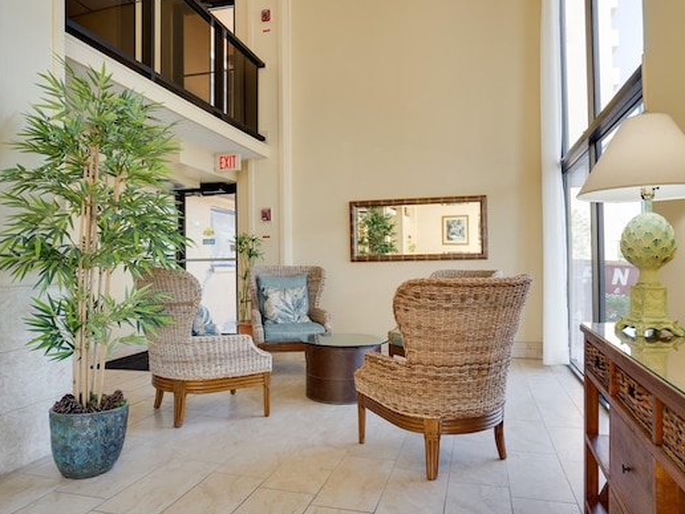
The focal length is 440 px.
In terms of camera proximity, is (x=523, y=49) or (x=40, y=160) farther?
(x=523, y=49)

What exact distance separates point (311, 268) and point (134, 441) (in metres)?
2.58

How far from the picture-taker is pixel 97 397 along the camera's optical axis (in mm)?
2446

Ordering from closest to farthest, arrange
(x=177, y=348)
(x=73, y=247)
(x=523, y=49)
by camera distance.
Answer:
1. (x=73, y=247)
2. (x=177, y=348)
3. (x=523, y=49)

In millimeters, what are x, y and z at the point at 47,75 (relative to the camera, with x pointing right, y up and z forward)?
(-1696, 1050, 2609)

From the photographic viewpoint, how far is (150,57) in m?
3.83

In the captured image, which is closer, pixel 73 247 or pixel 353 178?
pixel 73 247

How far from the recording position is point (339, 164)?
558cm

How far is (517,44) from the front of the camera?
4.90 metres

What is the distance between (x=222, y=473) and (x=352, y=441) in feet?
2.59

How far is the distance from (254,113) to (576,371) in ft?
15.9

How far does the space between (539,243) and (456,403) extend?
127 inches

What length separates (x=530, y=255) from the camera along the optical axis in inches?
191

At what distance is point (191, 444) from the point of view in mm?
2740

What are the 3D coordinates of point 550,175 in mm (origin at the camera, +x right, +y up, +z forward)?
(2181, 849, 4446)

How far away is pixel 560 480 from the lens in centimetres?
217

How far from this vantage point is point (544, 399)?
11.3 feet

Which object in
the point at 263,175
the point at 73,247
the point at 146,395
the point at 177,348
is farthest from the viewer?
the point at 263,175

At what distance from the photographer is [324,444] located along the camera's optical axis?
2.69 metres

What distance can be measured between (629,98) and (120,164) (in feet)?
9.70

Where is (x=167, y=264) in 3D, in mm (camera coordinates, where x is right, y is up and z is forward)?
(-958, -43, 2465)

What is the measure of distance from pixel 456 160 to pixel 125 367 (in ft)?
14.2

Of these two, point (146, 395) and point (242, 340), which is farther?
point (146, 395)
